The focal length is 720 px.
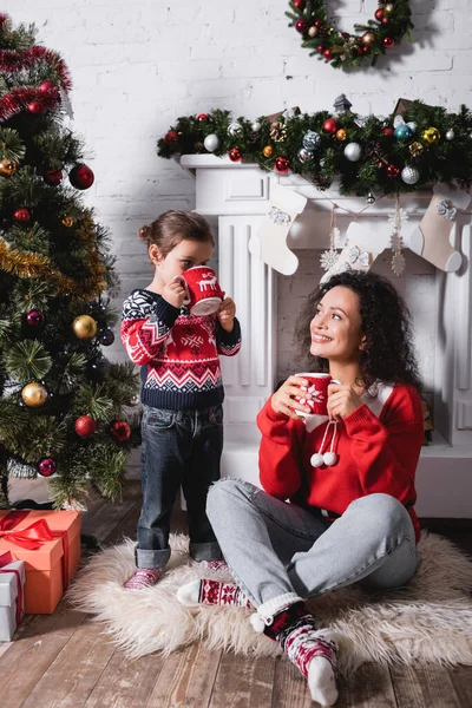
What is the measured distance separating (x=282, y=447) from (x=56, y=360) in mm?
798

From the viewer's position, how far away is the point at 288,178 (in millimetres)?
2572

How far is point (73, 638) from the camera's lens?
163cm

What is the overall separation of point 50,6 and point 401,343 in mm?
2070

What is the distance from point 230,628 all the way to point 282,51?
2.16m

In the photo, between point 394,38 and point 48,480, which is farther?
point 394,38

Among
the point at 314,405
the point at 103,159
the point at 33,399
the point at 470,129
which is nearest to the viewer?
the point at 314,405

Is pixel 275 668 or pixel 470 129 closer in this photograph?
pixel 275 668

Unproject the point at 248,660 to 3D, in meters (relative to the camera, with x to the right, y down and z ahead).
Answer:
(0.03, 0.65, 1.53)

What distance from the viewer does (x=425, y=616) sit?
5.38 ft

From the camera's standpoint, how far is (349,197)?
2574 millimetres

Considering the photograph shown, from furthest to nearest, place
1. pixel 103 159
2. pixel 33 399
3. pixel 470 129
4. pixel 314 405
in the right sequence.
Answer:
pixel 103 159 → pixel 470 129 → pixel 33 399 → pixel 314 405

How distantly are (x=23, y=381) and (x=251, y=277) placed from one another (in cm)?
95

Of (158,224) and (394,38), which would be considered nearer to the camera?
(158,224)

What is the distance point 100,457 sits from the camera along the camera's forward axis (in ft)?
6.94

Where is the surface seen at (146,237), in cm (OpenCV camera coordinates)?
(-26, -34, 208)

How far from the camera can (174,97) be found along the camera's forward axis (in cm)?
288

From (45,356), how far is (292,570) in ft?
3.03

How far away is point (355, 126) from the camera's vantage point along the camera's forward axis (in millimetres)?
2354

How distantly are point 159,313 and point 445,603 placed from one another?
3.26 ft

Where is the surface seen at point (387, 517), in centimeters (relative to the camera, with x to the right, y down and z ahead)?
(32, 35, 153)

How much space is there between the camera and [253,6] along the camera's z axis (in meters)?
2.79

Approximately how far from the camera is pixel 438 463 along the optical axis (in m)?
2.54
